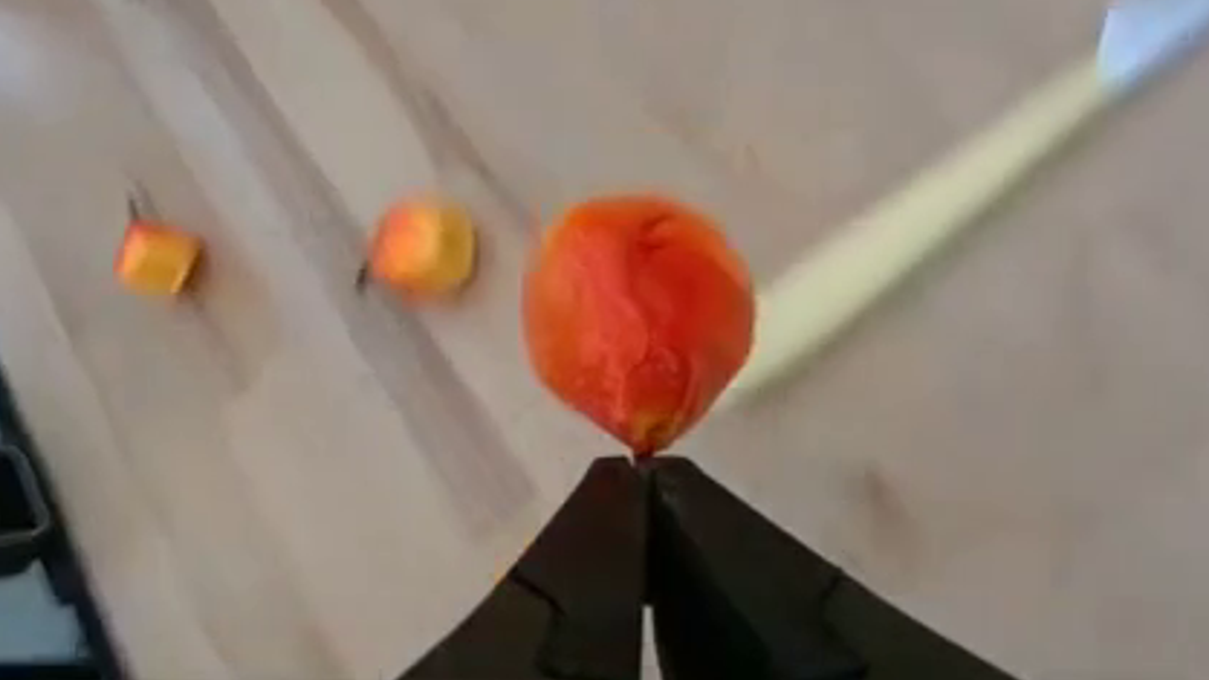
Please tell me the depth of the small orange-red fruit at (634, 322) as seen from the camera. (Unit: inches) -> I'd say 4.2 in.
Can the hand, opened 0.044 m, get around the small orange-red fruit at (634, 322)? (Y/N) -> Y.
